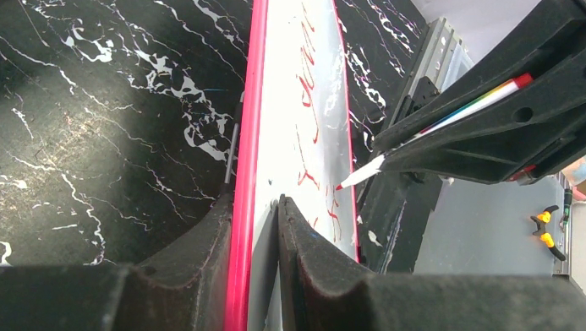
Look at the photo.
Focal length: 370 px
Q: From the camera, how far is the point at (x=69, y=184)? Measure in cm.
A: 27.3 centimetres.
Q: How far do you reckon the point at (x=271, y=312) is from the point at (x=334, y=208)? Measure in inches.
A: I'd say 5.8 inches.
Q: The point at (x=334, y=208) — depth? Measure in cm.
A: The point at (x=334, y=208) sits about 26.9 centimetres away.
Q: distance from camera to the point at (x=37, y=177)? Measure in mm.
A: Looks like 261 millimetres.
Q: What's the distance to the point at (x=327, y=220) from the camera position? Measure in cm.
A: Its depth is about 24.4 centimetres.
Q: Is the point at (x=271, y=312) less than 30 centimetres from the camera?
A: Yep
